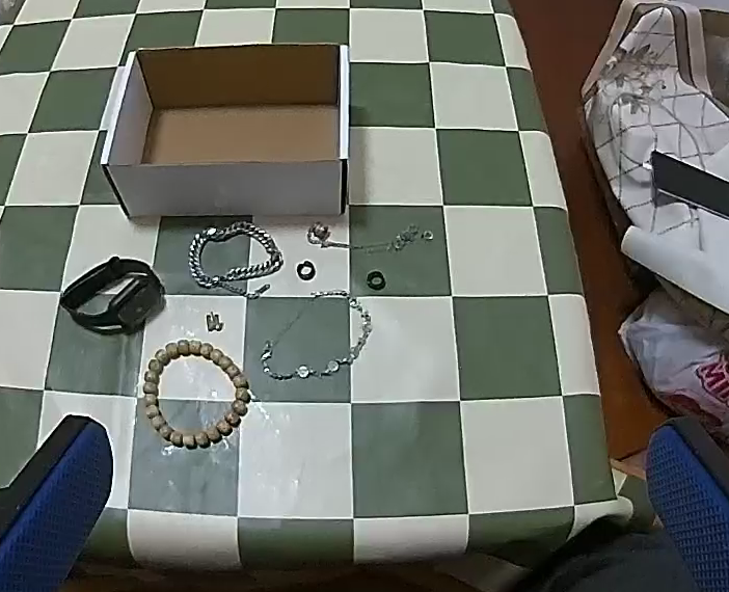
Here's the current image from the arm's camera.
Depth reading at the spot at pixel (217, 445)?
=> 411 mm
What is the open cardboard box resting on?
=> The open cardboard box is resting on a table with a checkered covering.
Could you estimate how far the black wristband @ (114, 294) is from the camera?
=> 452 mm
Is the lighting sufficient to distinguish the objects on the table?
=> Yes, the scene is lit well enough for the objects on the table to be distinguished.
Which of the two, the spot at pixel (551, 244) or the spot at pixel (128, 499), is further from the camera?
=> the spot at pixel (551, 244)
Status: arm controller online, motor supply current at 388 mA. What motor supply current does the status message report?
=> 388 mA
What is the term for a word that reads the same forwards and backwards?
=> Such a word is called a palindrome.
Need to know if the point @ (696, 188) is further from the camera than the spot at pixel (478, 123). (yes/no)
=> yes
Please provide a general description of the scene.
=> A table with a green-and-white checkered covering holds an open, empty cardboard box and several small accessories, including a beaded bracelet, silver-coloured chains, small dark rings and a black wristband. Two blue and black gripper fingers are visible at the lower edges, and bags lie to the right of the table.
